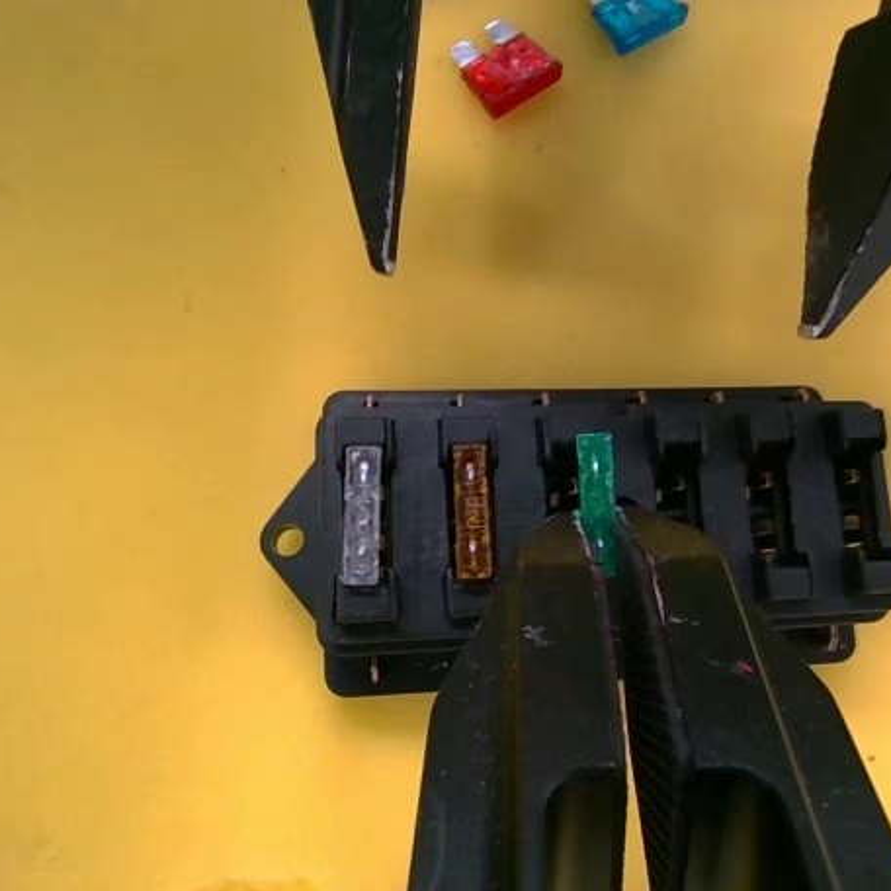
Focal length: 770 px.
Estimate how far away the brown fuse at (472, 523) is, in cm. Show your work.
Physical size ≈ 2.1 cm
Edge pixels: (471, 444), (474, 581)
Size in the image = √((474 - 471)² + (581 - 444)²) = 137 px
Distance from the camera = focal length × physical size / size in the image = 770 × 2.1 / 137 = 11.8 cm
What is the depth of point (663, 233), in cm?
15.6
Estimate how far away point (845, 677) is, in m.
0.140
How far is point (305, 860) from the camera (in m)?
0.121
